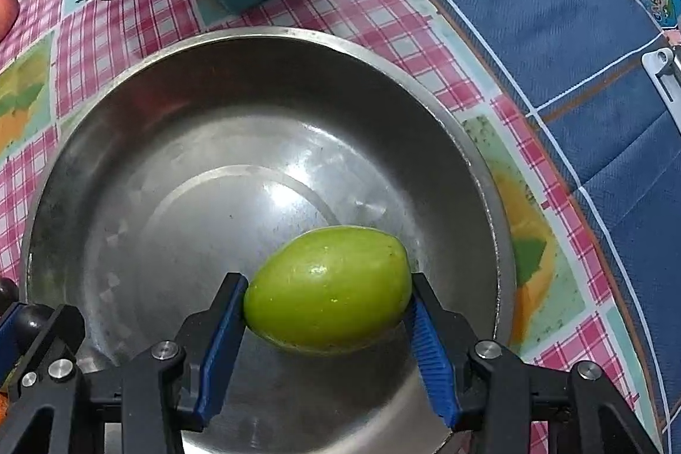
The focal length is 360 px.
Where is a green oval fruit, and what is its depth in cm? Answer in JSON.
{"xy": [334, 287], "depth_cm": 9.2}
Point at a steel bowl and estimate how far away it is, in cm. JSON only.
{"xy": [236, 142], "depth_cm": 18.3}
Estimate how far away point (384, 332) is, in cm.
9.6
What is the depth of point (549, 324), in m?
0.14
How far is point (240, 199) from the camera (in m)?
0.17
